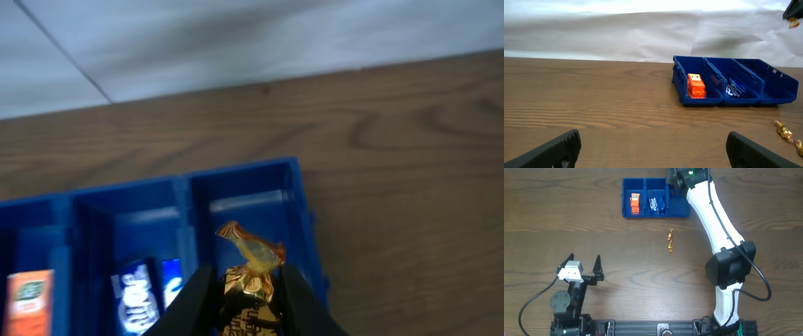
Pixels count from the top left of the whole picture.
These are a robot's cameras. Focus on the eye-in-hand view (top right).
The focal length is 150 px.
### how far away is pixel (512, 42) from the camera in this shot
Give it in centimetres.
It's about 55.7 cm away.

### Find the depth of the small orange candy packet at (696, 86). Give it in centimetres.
Around 40.6 cm.

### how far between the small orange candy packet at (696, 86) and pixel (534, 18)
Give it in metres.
About 0.584 m apart.

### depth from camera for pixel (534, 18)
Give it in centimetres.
It's about 51.8 cm away.

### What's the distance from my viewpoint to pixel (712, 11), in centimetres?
The camera is 53.3 cm from pixel (712, 11).

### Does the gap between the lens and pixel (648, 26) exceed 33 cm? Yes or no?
Yes.

